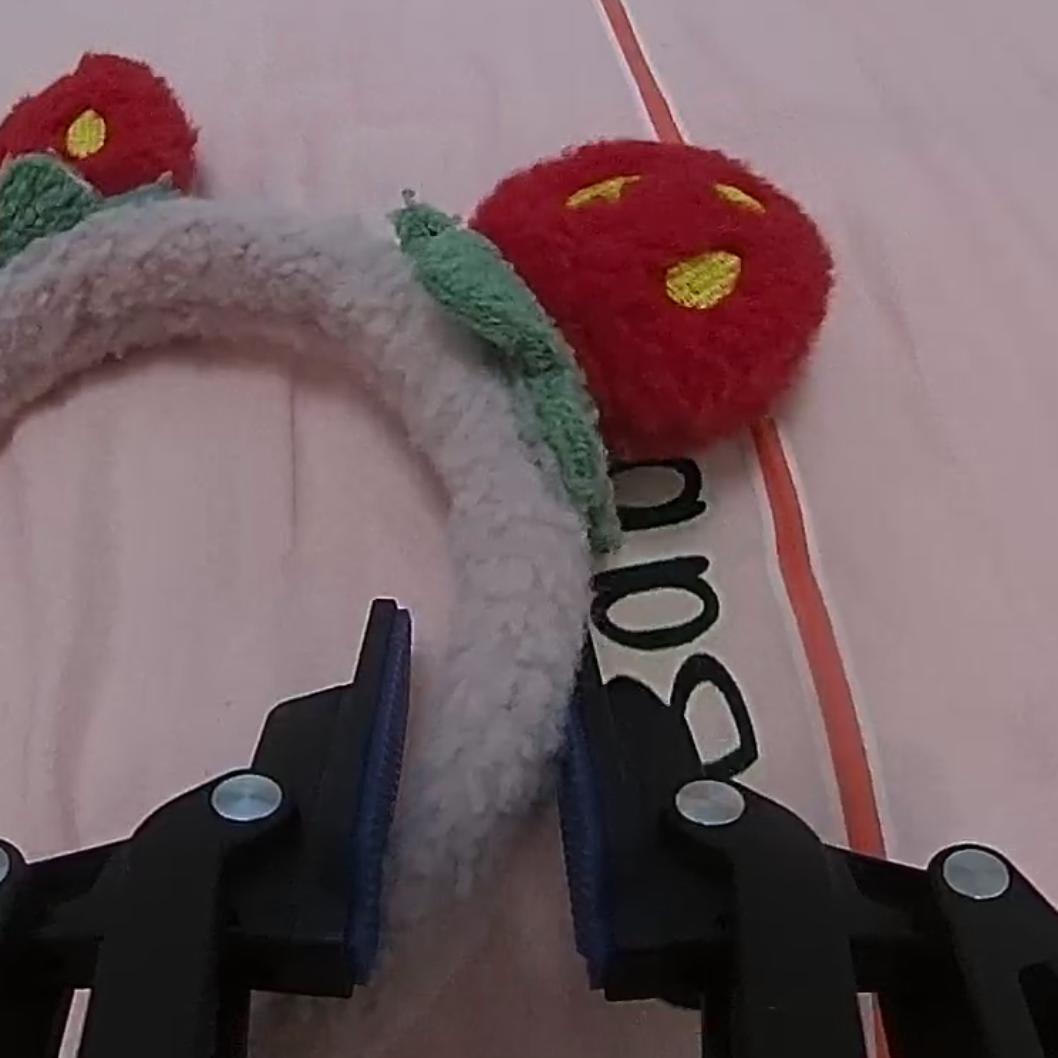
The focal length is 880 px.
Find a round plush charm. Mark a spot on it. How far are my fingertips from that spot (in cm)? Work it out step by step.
Where the fingertips would meet: at (481, 673), depth ~ 12.9 cm
Round plush charm: at (684, 280), depth ~ 13.3 cm
Forward = object depth - fingertip depth = 13.3 - 12.9 = 0.4 cm
Right of the fingertips ~ 3.2 cm
Down from the fingertips ~ -6.0 cm
Distance = sqrt(forward**2 + right**2 + down**2) = sqrt(0.4**2 + 3.2**2 + (-6.0)**2) = 6.8 cm
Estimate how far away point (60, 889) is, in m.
0.07
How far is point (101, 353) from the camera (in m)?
0.17
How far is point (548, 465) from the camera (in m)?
0.13
